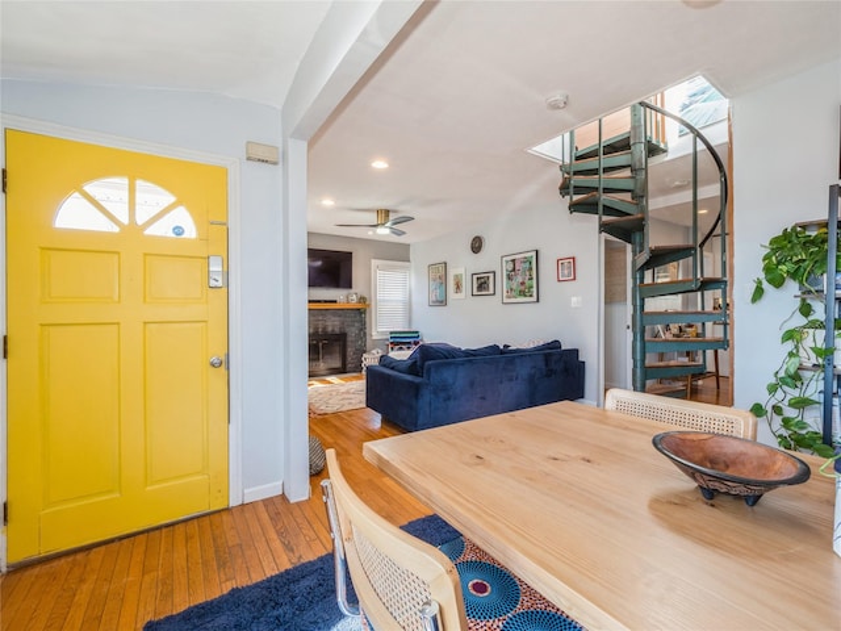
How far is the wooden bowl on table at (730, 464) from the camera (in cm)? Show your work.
Edges: (654, 448), (810, 471)
True size ~ 35.5 cm
Size in the image = sqrt((810 - 654)**2 + (471 - 448)**2) = 158 px
Focal length ~ 380 px
Depth = focal length * true size / size in the image = 380 * 35.5 / 158 = 85.4 cm
